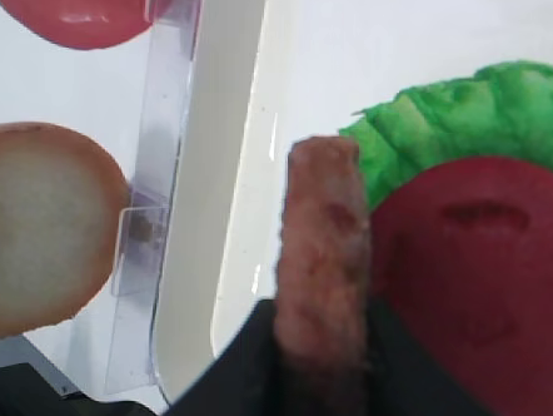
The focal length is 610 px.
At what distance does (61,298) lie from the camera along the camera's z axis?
0.288 metres

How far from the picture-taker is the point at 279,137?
9.37 inches

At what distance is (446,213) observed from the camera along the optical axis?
0.152m

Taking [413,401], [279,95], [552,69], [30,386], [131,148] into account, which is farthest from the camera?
[30,386]

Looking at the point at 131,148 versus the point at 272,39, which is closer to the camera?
the point at 272,39

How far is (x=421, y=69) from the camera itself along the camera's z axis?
192mm

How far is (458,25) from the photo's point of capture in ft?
0.596

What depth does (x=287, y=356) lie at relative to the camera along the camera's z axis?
0.317 feet

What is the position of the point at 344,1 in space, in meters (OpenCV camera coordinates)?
(0.024, -0.071, 0.211)

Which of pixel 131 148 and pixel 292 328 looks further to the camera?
pixel 131 148

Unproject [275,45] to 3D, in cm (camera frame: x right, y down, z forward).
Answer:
(0.0, -6.2, 23.6)

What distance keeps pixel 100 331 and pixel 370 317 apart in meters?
0.272

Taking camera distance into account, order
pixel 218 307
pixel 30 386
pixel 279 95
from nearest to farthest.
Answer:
1. pixel 279 95
2. pixel 218 307
3. pixel 30 386

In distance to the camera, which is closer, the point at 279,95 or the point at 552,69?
the point at 552,69

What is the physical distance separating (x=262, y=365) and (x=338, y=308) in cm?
1.5

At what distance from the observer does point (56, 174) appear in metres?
0.272

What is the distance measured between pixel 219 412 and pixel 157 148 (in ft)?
0.696

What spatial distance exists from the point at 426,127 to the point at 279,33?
0.090 metres

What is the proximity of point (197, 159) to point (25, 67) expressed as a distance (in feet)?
0.633

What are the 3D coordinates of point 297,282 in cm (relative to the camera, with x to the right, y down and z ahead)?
(0.3, 1.2, 9.8)

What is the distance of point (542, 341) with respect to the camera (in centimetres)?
13.7

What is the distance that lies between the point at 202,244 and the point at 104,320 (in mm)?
114

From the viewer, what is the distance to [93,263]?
0.291 meters
